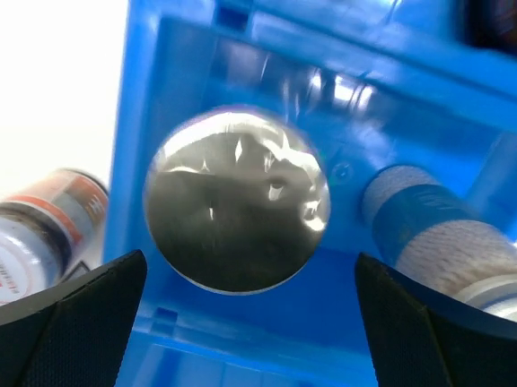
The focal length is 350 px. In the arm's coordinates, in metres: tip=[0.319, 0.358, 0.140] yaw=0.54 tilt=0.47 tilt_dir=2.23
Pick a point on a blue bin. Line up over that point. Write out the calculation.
Blue bin: at (246, 376)
Where the gripper would land: (249, 259)
Offset right in the picture ≈ -0.017 m
Offset up in the picture ≈ -0.205 m
Picture right, in the arm's axes = (cos(yaw), sin(yaw)) = (cos(0.54), sin(0.54)) = (0.858, 0.514)
Picture up, in the arm's axes = (-sin(yaw), cos(yaw)) = (-0.514, 0.858)
Move = offset right × picture right + offset up × picture up = -0.017 × (0.858, 0.514) + (-0.205) × (-0.514, 0.858) = (0.091, -0.185) m
Target = tip + move = (0.319, 0.358) + (0.091, -0.185) = (0.410, 0.173) m
Length of the move = √(0.091² + (-0.185)²) = 0.206 m
Lined up before moving (within 0.02 m)? 0.206 ≥ 0.02, so no
